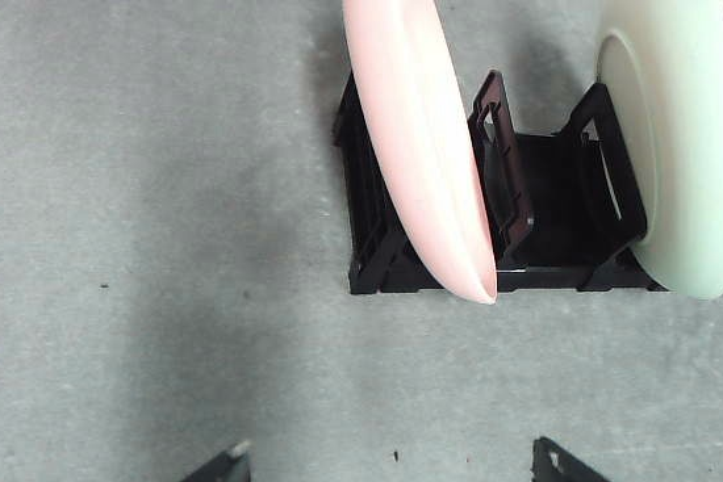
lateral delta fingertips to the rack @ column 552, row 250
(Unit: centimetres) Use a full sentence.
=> Centering the tool tip on the rack @ column 552, row 250 calls for a sideways translation of 10.4 centimetres right.
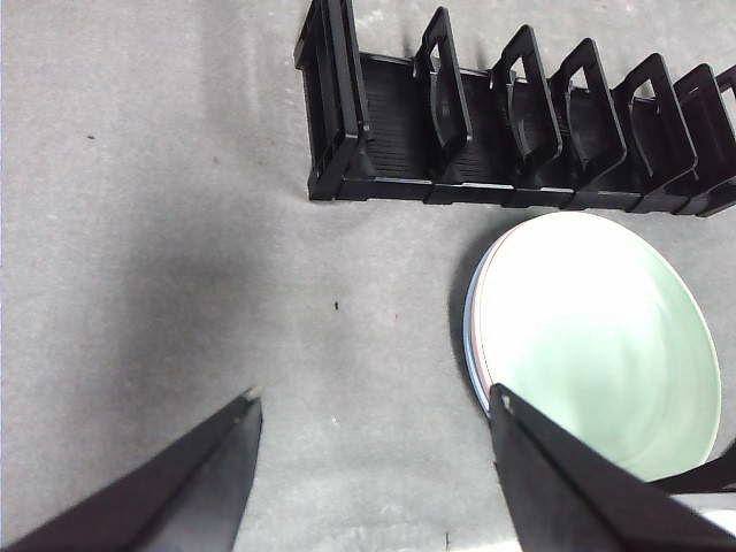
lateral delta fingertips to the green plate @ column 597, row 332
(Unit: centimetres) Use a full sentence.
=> Centering the tool tip on the green plate @ column 597, row 332 calls for a sideways translation of 17.2 centimetres right.
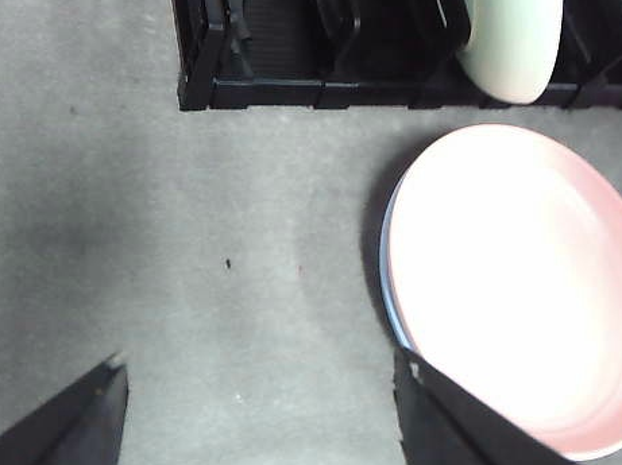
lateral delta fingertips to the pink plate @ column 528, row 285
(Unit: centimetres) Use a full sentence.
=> Centering the tool tip on the pink plate @ column 528, row 285 calls for a sideways translation of 16.8 centimetres right.
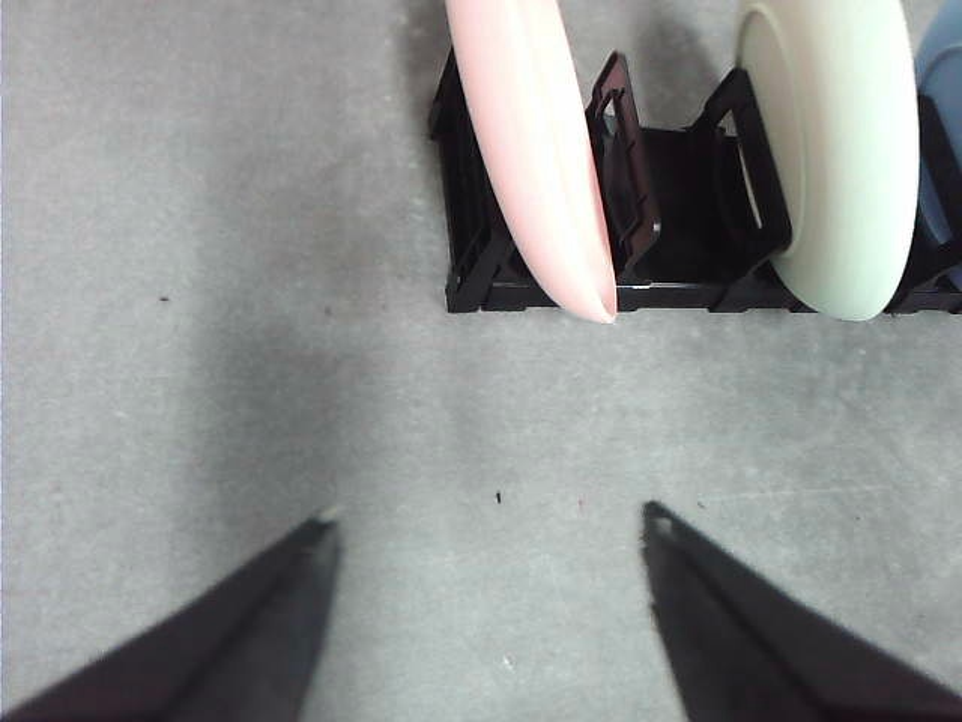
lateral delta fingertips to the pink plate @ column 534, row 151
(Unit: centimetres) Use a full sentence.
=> Centering the tool tip on the pink plate @ column 534, row 151 calls for a sideways translation of 1.3 centimetres right.
